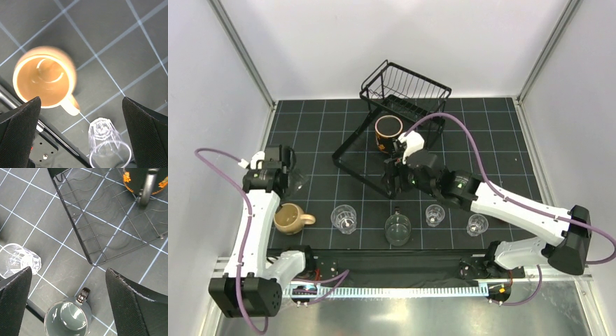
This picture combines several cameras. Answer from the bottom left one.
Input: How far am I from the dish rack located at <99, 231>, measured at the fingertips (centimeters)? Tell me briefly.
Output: I'd put it at 24.4 centimetres.
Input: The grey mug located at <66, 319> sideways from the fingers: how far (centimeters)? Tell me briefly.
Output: Roughly 0.7 centimetres to the left.
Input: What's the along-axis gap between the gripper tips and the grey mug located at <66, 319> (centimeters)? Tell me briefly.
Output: Close to 2.1 centimetres.
